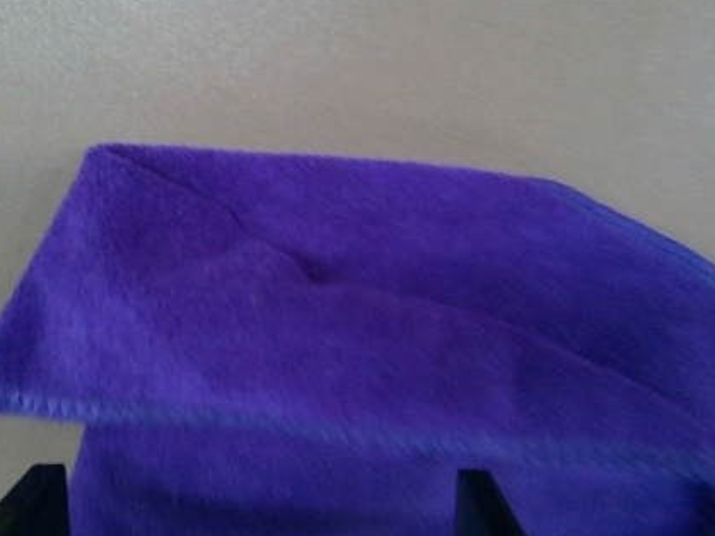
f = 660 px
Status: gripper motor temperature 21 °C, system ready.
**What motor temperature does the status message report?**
The reported gripper motor temperature is 21 °C.

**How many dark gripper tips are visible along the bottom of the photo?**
Two gripper tips

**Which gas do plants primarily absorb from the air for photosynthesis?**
Carbon dioxide

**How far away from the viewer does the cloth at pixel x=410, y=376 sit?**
15.4 centimeters

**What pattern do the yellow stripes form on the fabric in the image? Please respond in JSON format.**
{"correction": "The fabric has no yellow stripes; it is plain purple with a lighter stitched edge."}

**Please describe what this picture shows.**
The picture shows a folded purple cloth with a stitched edge lying on a plain beige surface, with two dark gripper tips visible at the bottom.

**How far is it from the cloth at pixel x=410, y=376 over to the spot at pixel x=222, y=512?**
7.2 centimeters

